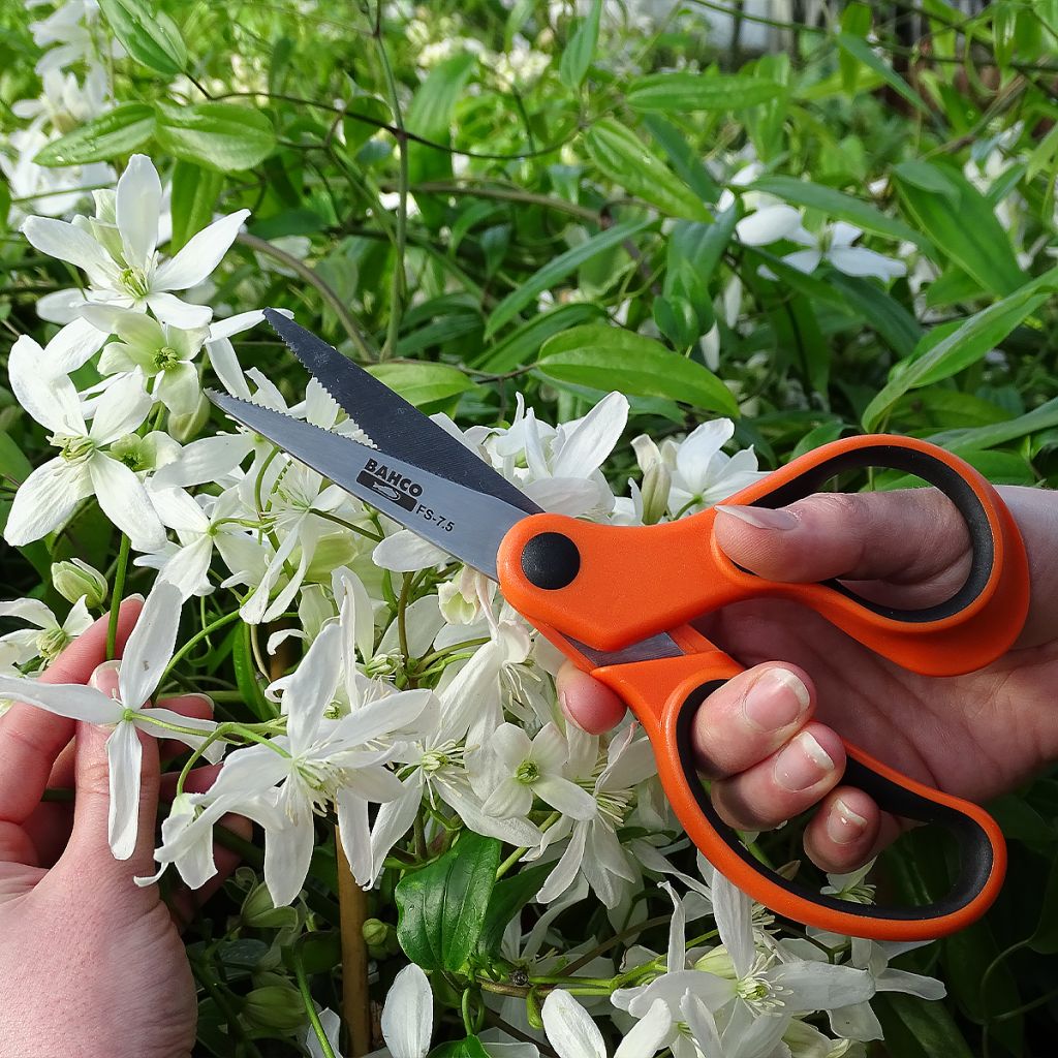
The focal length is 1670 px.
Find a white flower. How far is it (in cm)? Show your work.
Position in the image: (318, 764)
Edges: (272, 899), (338, 626)
Apparent size = sqrt((338 - 272)**2 + (899 - 626)**2) = 281 px
True size ~ 5.4 cm
Distance = focal length * true size / apparent size = 1670 * 5.4 / 281 = 32.1 cm
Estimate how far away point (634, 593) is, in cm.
36.1
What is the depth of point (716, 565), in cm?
36.4
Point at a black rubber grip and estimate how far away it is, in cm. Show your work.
Position in the image: (885, 800)
Edges: (679, 758), (987, 879)
Apparent size = sqrt((987 - 679)**2 + (879 - 758)**2) = 331 px
True size ~ 7.0 cm
Distance = focal length * true size / apparent size = 1670 * 7.0 / 331 = 35.3 cm
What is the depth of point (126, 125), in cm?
44.2
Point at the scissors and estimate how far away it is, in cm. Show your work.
Position in the image: (672, 589)
Edges: (215, 393), (1002, 837)
Apparent size = sqrt((1002 - 215)**2 + (837 - 393)**2) = 904 px
True size ~ 19.6 cm
Distance = focal length * true size / apparent size = 1670 * 19.6 / 904 = 36.2 cm
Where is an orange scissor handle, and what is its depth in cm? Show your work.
Position in the image: (705, 579)
Edges: (501, 570), (1026, 566)
Apparent size = sqrt((1026 - 501)**2 + (570 - 566)**2) = 525 px
True size ~ 11.5 cm
Distance = focal length * true size / apparent size = 1670 * 11.5 / 525 = 36.6 cm
